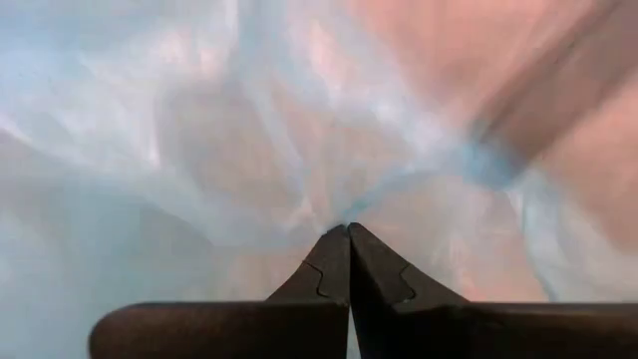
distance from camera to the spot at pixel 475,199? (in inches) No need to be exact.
Around 6 in
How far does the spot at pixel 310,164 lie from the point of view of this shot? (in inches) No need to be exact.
Around 5 in
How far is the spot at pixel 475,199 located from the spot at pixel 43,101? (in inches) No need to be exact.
Around 7 in
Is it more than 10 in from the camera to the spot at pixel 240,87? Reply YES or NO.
NO
